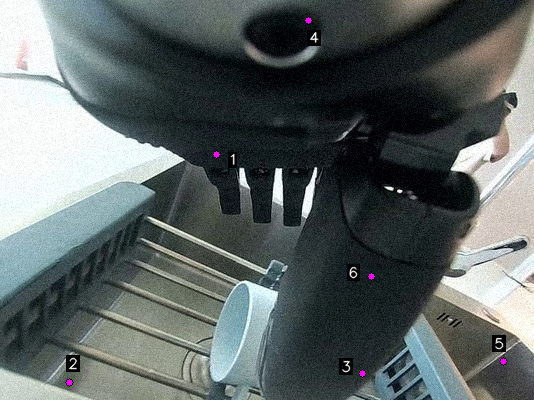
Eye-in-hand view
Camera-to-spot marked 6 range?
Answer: The spot marked 6 sits about 7.5 centimeters away.
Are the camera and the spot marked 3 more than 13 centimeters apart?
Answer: no
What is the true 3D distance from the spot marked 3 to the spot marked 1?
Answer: Somewhere around 9.0 centimeters.
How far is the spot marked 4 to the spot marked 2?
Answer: Looks like 27.3 centimeters.
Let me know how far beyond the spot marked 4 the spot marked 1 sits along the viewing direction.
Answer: Close to 3.1 centimeters.
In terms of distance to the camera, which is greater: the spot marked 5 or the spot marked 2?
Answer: the spot marked 5
